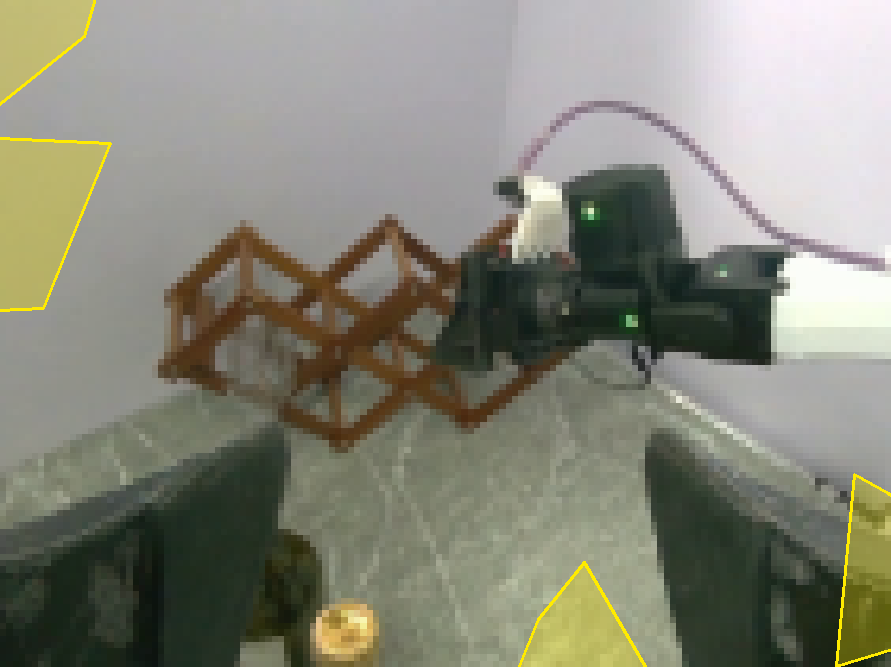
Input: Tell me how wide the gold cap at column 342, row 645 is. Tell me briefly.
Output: Maybe 0.029 meters.
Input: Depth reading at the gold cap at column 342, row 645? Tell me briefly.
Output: The gold cap at column 342, row 645 sits about 0.262 meters away.
